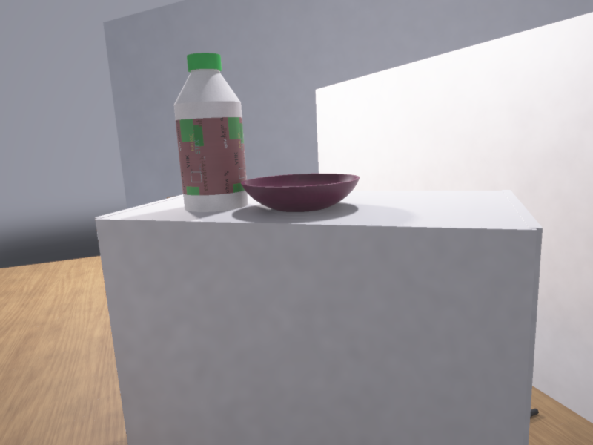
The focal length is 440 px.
How far do you reckon the bottle @ (210, 139) is from the bowl @ (300, 194) in millimeters? -> 101
Estimate the distance from the camera to the surface at (333, 316). Answer in millimeters. -> 329
How much depth separates the surface at (404, 416) from the surface at (539, 306) in millimeters? -> 426
Depth estimate for the bottle @ (210, 139), please. Answer in millimeters. -> 380
How far into the scene is the bowl @ (300, 194), counting from the camera in millimeters? -> 341
Which sits in front relative to the camera, the surface at (517, 328) or the surface at (229, 409)? -> surface at (517, 328)
How far is the surface at (293, 358) from me, looking through this camera in millimeters? -> 348
I'm checking: the surface at (166, 232) further than 490mm from the camera? True or false? -> False.
